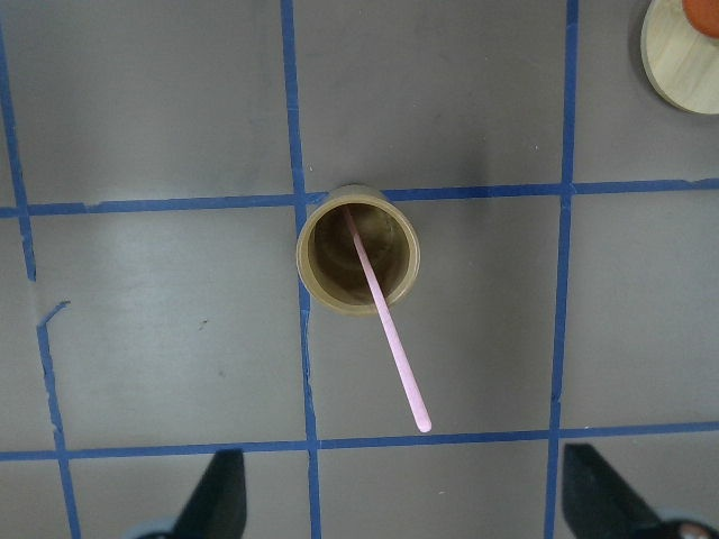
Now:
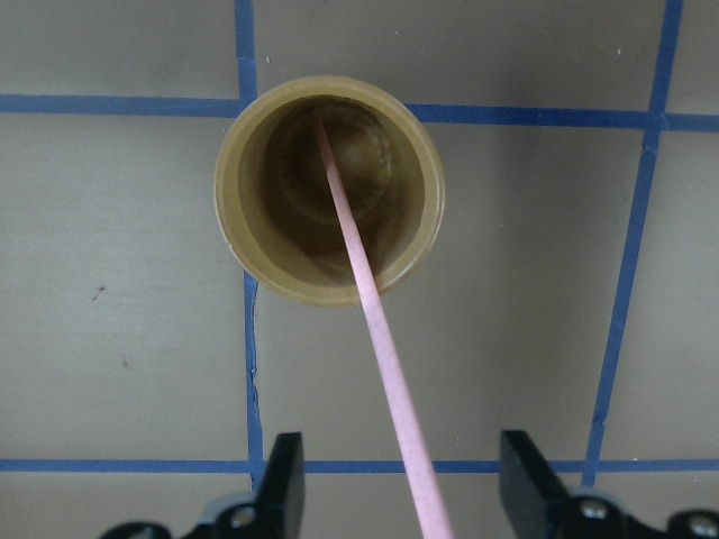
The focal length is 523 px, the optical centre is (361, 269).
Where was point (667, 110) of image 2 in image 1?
[574, 181]
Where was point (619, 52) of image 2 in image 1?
[536, 147]
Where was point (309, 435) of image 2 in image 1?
[348, 419]
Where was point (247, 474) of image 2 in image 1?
[306, 450]
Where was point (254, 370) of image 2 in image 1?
[308, 373]
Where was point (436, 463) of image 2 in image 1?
[441, 435]
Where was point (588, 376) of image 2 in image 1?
[543, 366]
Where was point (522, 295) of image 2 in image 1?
[490, 311]
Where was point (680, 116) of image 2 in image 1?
[583, 184]
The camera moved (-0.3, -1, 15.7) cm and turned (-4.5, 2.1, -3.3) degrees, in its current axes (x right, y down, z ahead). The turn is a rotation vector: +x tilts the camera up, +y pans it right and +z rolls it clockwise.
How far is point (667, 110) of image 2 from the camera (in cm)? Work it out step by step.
Match in image 1: (574, 181)
Lens distortion: small
Without the rotation = (574, 181) rotated by (4.5, -2.1, 3.3) degrees = (561, 152)
Disparity in x = 561 − 667 = -106 px
Pixels from centre = 561 − 361 = 200 px
Depth = (focal length × move right − pixels from centre × move ahead) ÷ disparity = (523 × (-0.3) − 200 × 15.7) ÷ (-106) = (-156.9 − 3140) ÷ (-106) = -3296.9 ÷ (-106) = 31.1 cm
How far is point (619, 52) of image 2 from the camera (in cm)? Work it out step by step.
Match in image 1: (536, 147)
Lens distortion: small
Without the rotation = (536, 147) rotated by (4.5, -2.1, 3.3) degrees = (526, 114)
Disparity in x = 526 − 619 = -93 px
Pixels from centre = 526 − 361 = 165 px
Depth = (focal length × move right − pixels from centre × move ahead) ÷ disparity = (523 × (-0.3) − 165 × 15.7) ÷ (-93) = (-156.9 − 2590.5) ÷ (-93) = -2747.4 ÷ (-93) = 29.5 cm
